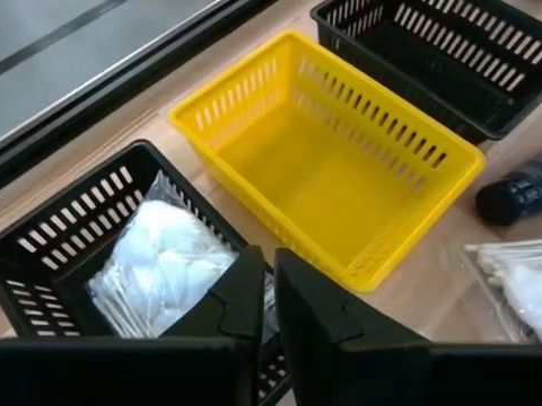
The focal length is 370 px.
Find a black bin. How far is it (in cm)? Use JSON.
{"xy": [38, 254], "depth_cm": 21.7}
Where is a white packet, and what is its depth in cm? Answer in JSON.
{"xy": [156, 259], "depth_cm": 19.9}
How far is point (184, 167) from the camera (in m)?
0.28
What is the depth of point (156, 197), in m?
0.21
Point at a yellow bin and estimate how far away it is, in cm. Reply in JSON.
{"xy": [322, 169], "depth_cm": 26.6}
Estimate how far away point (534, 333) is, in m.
0.21
